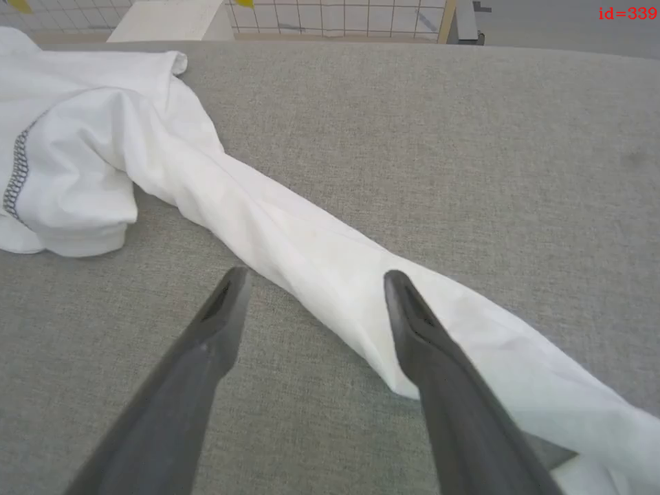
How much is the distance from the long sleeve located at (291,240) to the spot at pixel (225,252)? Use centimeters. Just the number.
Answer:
3.7
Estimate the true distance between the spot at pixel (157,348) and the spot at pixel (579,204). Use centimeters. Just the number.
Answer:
22.4
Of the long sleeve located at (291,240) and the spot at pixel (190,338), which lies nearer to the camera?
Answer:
spot at pixel (190,338)
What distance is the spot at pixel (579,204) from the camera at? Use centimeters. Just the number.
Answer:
18.5
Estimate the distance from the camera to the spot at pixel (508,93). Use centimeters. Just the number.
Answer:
22.8
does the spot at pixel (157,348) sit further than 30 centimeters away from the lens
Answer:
No.
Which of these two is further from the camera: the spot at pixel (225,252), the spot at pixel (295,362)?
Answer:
spot at pixel (225,252)
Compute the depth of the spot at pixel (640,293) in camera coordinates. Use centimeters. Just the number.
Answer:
16.3
